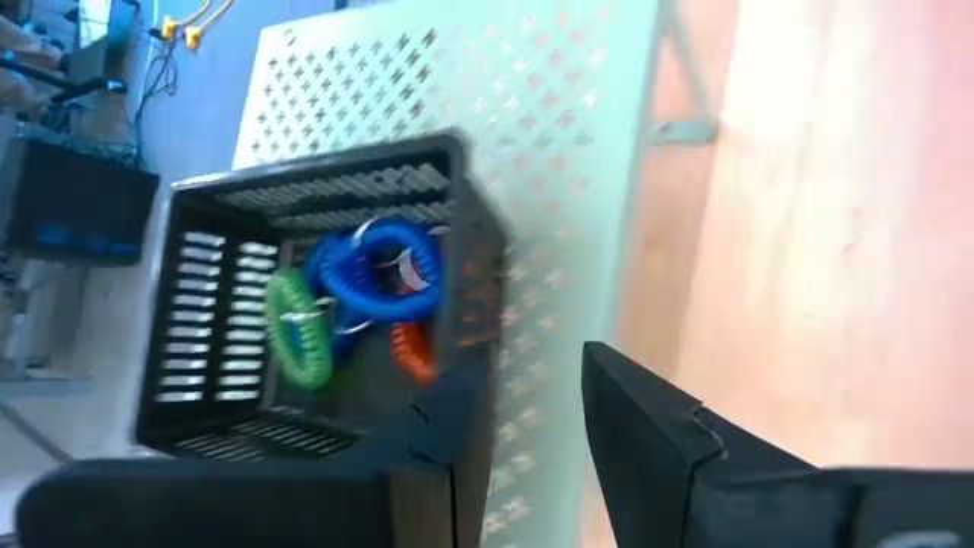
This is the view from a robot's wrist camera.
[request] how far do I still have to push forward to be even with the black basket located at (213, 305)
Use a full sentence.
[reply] Moving straight along its axis, the tool tip reaches the level of the black basket located at (213, 305) after 11.5 centimeters.
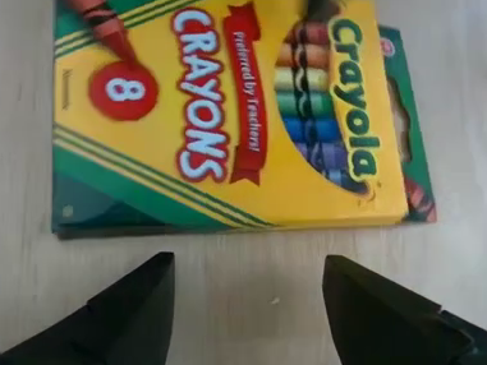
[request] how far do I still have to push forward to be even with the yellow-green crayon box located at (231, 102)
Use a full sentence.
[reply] Moving straight along its axis, the tool tip reaches the level of the yellow-green crayon box located at (231, 102) after 2.1 centimeters.
